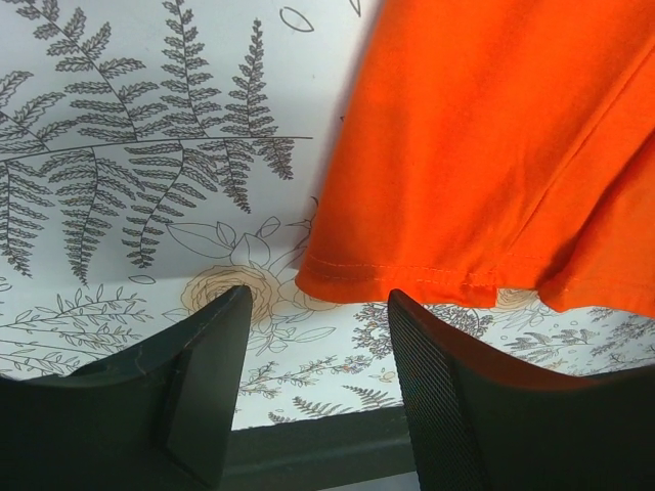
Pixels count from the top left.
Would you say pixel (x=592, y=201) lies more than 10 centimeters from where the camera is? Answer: yes
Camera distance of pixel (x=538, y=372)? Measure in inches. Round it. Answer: 3
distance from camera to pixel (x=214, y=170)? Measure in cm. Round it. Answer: 13
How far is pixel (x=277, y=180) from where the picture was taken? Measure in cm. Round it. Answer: 14
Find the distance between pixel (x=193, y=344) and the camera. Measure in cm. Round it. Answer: 9
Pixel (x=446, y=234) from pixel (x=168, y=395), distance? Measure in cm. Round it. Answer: 12
